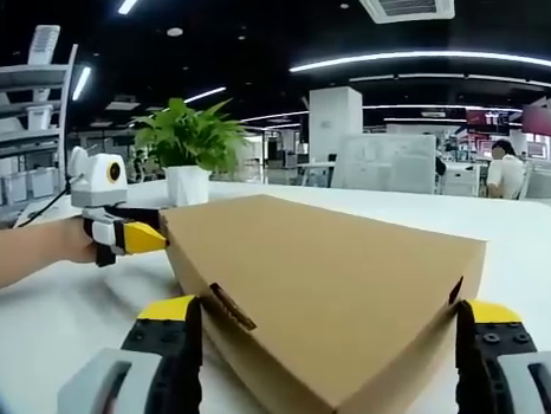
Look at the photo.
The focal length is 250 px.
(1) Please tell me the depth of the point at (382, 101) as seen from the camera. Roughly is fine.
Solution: ~509 cm
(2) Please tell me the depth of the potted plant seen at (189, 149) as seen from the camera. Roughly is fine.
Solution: ~65 cm
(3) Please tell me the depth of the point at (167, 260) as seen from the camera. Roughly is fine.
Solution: ~37 cm
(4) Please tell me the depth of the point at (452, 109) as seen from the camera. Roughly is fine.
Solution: ~443 cm
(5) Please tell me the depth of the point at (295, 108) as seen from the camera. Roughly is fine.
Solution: ~508 cm
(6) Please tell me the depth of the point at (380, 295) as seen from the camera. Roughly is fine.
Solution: ~9 cm
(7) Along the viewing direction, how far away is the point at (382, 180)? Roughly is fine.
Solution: ~94 cm
